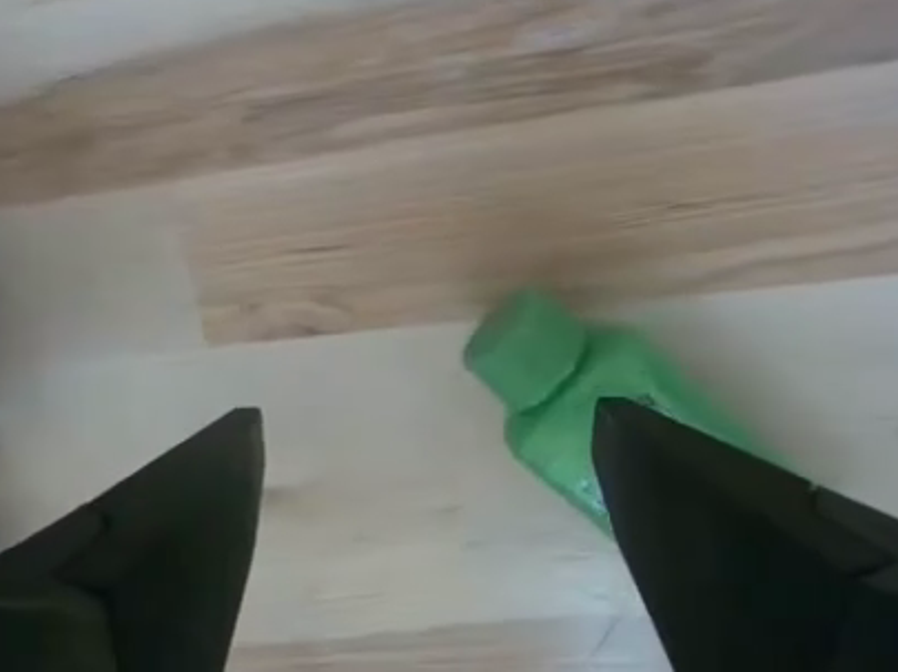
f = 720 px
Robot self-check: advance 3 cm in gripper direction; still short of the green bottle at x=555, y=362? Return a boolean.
true
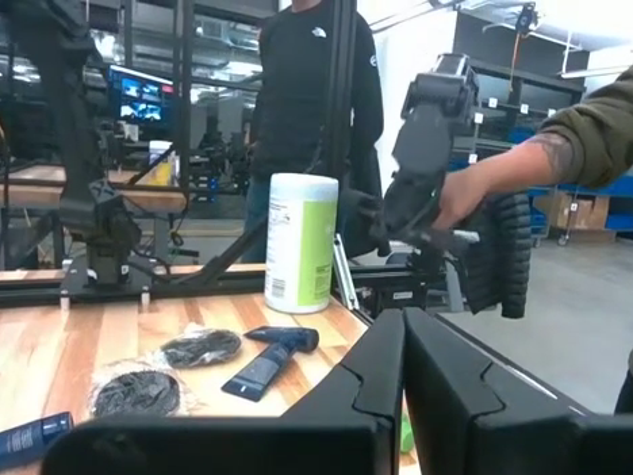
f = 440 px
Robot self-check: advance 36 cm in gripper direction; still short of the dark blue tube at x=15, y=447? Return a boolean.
false
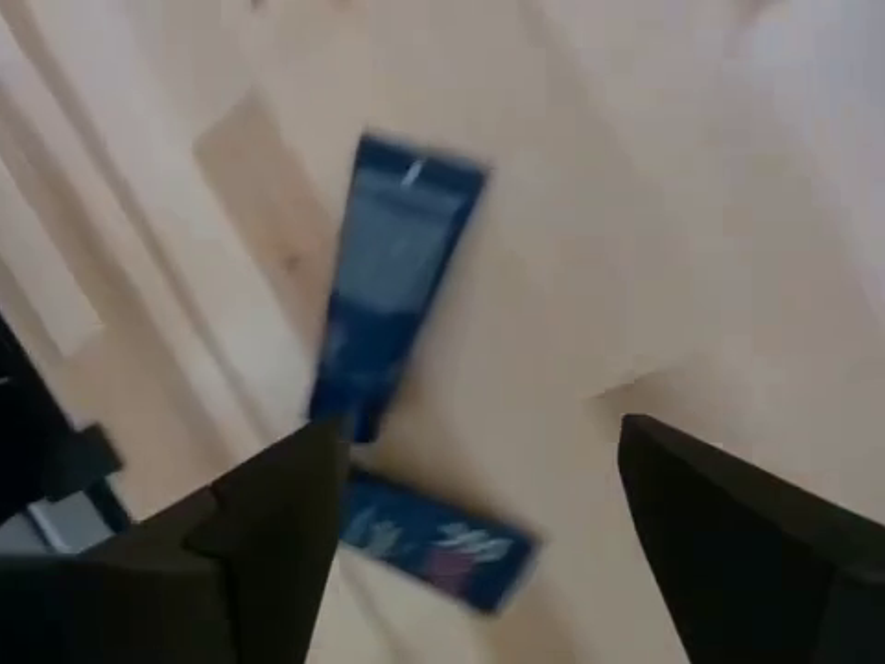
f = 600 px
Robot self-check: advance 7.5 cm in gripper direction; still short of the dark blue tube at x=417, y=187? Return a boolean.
true
